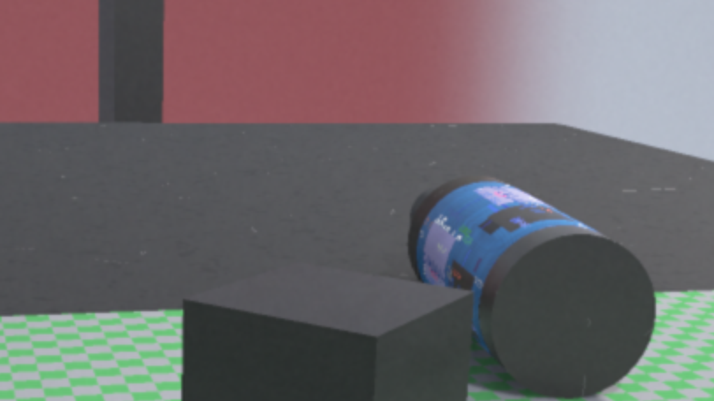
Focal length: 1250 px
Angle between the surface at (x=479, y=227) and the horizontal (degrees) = 44
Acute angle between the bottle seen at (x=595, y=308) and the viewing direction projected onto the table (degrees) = 11
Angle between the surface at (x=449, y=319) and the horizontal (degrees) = 90
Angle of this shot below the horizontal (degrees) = 10
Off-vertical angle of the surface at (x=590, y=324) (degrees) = 0
